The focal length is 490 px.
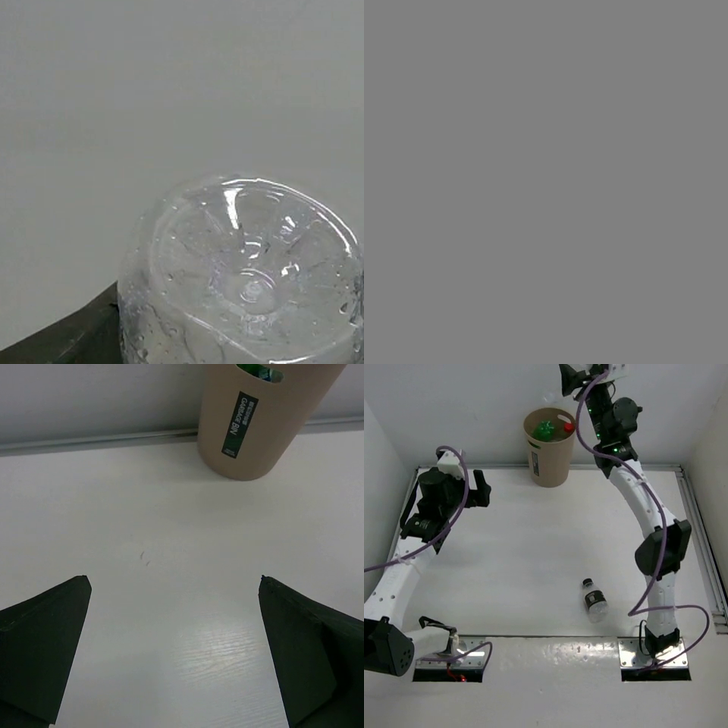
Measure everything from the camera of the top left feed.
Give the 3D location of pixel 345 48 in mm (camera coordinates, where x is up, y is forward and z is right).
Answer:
(106, 373, 129)

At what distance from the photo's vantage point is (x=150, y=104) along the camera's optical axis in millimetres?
477

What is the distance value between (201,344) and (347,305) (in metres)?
0.039

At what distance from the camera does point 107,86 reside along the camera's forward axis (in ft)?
1.627

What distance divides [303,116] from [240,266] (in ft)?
0.987

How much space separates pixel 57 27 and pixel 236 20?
19.2 centimetres

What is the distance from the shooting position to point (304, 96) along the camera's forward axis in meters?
0.397

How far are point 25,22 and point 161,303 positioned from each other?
0.479m

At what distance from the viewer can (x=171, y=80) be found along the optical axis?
46.0 centimetres

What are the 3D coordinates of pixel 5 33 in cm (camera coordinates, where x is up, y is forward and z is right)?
(15.1, 53.8, -17.7)

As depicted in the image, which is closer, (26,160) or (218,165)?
(218,165)

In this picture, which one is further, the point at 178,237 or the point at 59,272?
the point at 59,272

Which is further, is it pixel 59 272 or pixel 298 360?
pixel 59 272

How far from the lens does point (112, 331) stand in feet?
0.355

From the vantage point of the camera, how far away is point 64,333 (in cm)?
9.8

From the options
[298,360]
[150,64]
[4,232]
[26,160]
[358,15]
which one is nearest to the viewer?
[298,360]

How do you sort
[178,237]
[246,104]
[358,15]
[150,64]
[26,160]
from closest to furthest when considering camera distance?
[178,237]
[358,15]
[246,104]
[150,64]
[26,160]

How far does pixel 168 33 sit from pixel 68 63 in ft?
0.392

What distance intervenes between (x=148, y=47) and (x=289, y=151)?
0.540 ft

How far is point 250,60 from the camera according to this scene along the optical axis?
416 millimetres

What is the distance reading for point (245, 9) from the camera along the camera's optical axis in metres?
0.410

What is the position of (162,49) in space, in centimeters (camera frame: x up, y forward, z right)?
(12.0, 45.7, -1.6)

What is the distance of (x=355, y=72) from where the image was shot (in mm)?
372
